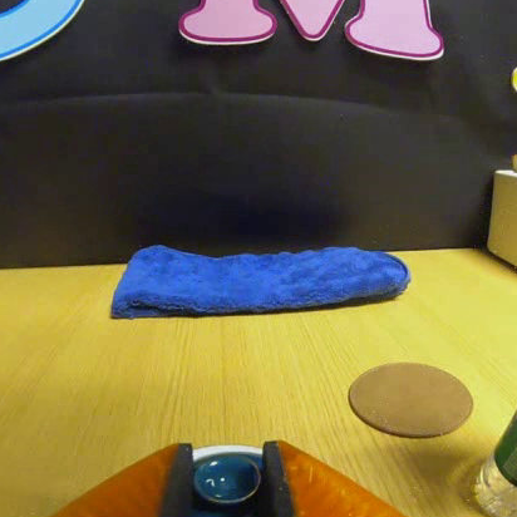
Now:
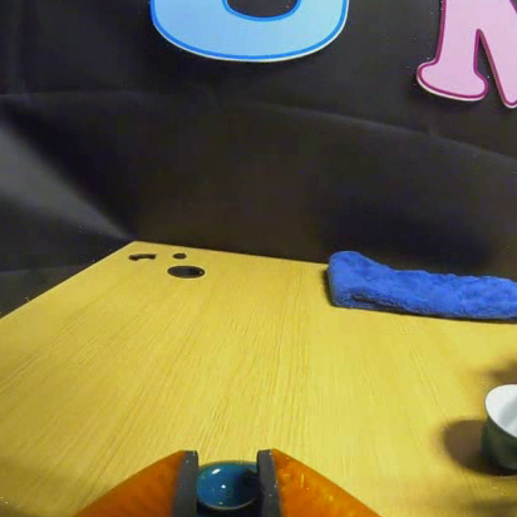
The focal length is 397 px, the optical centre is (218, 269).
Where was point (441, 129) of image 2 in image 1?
[225, 85]
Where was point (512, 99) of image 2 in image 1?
[314, 30]
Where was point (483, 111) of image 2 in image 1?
[278, 51]
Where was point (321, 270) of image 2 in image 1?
[122, 274]
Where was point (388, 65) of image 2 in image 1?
[149, 27]
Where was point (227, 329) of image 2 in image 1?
out of view
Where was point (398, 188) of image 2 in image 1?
[187, 165]
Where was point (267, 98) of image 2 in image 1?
[19, 97]
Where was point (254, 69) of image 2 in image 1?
out of view
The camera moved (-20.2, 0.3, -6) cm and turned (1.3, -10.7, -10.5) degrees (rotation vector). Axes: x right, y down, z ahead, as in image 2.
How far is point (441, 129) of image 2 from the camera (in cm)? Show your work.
Same point in image 1: (225, 85)
Lens distortion: too large to triangulate
Depth by eye ~ 51.2 cm
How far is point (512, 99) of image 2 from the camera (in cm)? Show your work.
Same point in image 1: (314, 30)
Lens distortion: too large to triangulate
Depth by eye ~ 45.0 cm
